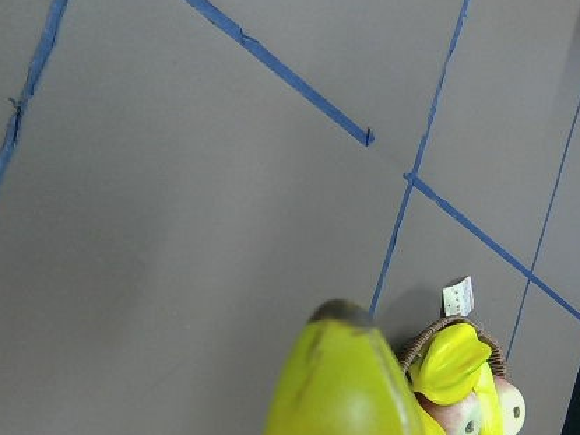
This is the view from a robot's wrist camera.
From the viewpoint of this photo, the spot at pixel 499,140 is 79.6cm away.
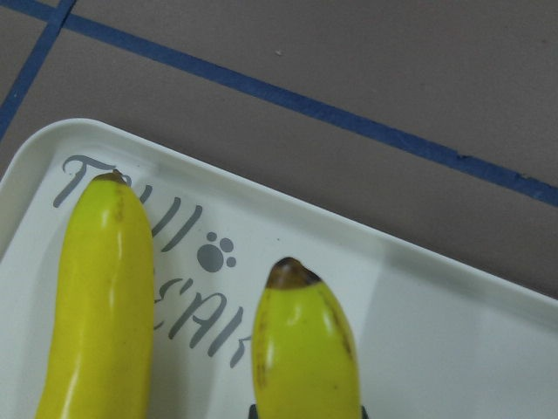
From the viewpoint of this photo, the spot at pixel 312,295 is 12.1cm away.
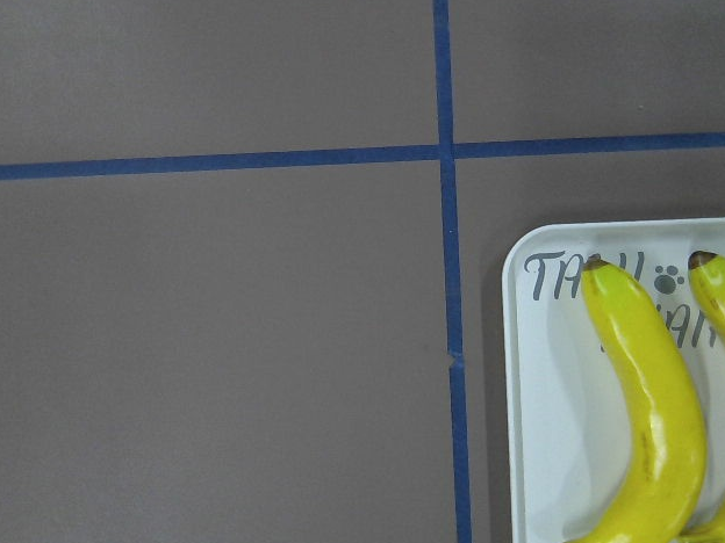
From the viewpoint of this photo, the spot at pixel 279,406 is 35.4cm away.
